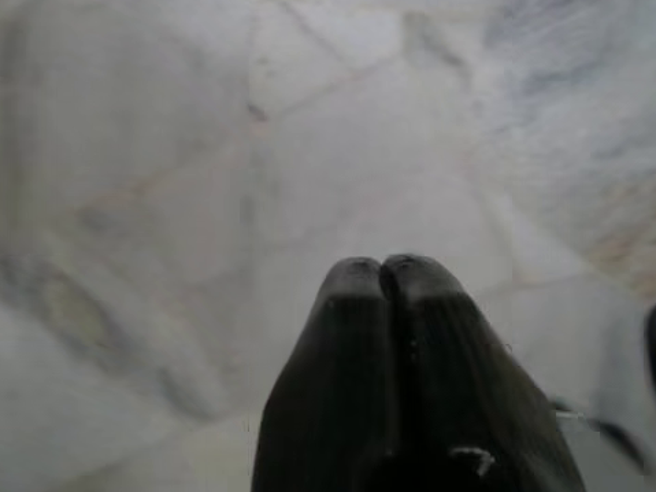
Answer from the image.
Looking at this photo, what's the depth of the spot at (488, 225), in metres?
0.657

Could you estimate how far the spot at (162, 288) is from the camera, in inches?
28.4

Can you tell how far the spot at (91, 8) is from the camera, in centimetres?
82.3

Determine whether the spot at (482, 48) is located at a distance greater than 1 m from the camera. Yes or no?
no

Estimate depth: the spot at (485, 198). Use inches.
26.0

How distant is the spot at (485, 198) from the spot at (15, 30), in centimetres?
74.8

